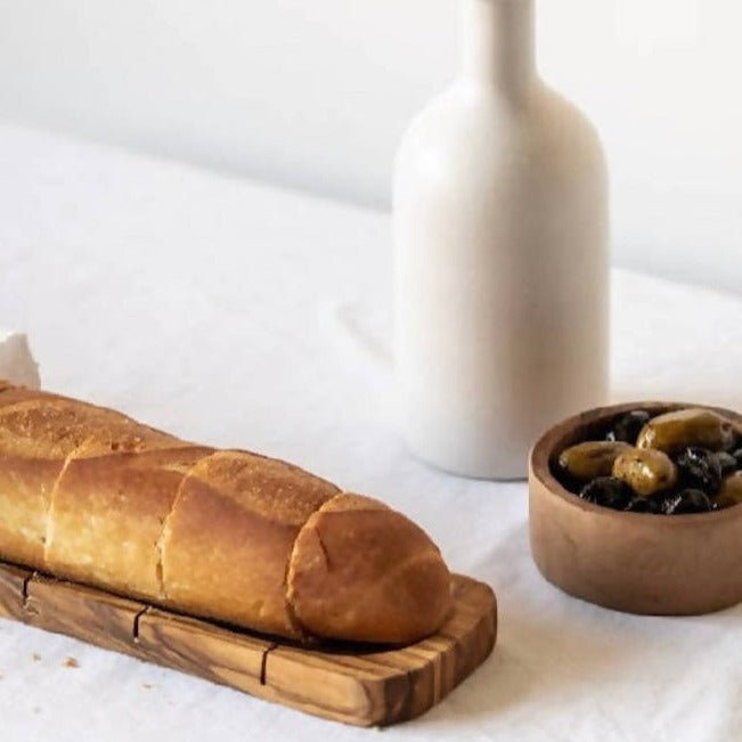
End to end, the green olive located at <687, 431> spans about 33 mm.
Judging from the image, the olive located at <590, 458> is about 26 mm long.
